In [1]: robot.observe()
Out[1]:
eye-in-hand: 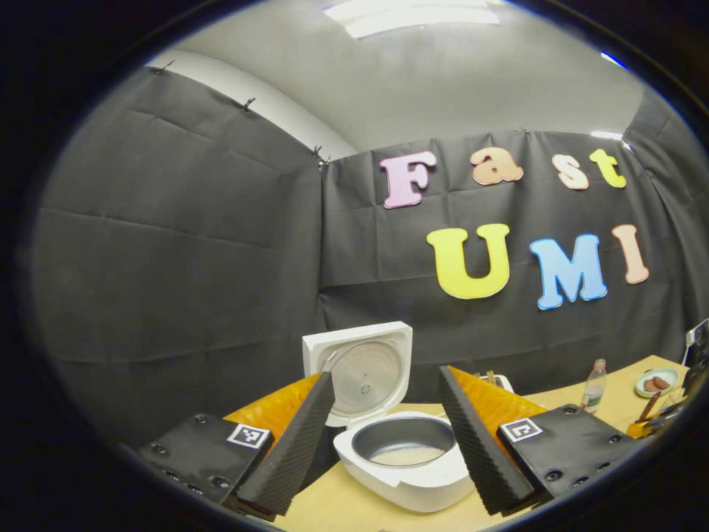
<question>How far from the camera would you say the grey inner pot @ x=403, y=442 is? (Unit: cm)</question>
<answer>42.0 cm</answer>
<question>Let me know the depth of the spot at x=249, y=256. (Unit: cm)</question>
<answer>83.8 cm</answer>
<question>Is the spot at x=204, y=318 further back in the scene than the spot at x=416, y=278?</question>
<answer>No</answer>
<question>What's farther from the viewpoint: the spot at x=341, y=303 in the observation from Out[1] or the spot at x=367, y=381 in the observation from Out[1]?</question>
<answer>The spot at x=341, y=303 in the observation from Out[1]</answer>
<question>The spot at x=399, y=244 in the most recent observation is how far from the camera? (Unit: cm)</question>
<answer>102.4 cm</answer>
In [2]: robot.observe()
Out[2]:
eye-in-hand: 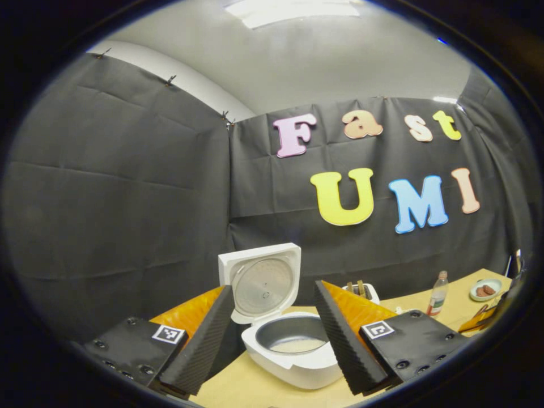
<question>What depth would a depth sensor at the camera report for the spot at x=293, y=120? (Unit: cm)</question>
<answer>115.9 cm</answer>
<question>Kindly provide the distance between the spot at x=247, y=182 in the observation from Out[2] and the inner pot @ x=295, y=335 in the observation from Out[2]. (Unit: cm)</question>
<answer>99.7 cm</answer>
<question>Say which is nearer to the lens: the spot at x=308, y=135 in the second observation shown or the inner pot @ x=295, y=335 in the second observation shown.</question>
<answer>The inner pot @ x=295, y=335 in the second observation shown</answer>
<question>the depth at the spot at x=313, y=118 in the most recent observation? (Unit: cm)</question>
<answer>109.3 cm</answer>
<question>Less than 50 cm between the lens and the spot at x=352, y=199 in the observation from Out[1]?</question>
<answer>No</answer>
